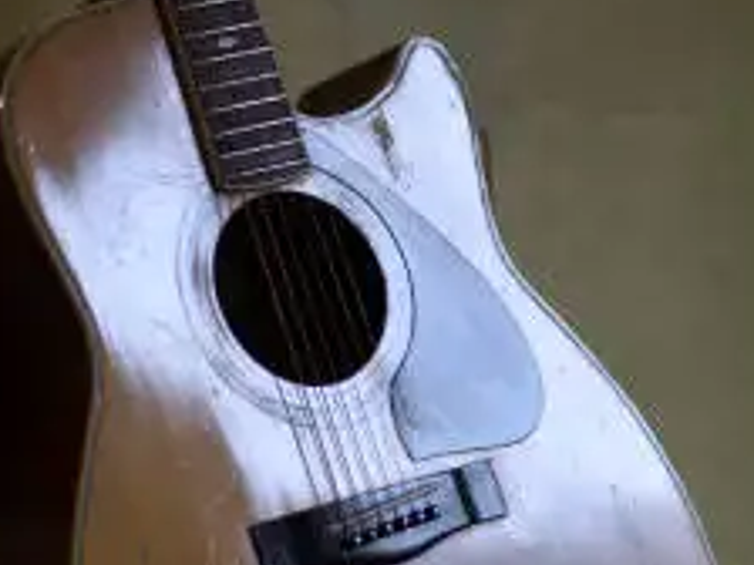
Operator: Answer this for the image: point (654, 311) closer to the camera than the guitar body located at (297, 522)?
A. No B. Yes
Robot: A
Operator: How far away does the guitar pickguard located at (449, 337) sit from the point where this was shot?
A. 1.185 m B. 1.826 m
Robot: B
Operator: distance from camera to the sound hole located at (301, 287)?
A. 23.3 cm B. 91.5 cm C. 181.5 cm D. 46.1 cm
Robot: C
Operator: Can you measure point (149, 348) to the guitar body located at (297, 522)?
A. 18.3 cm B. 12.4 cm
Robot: B
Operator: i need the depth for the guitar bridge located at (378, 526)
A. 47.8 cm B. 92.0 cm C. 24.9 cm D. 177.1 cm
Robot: D
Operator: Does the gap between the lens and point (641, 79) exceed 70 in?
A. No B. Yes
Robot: B
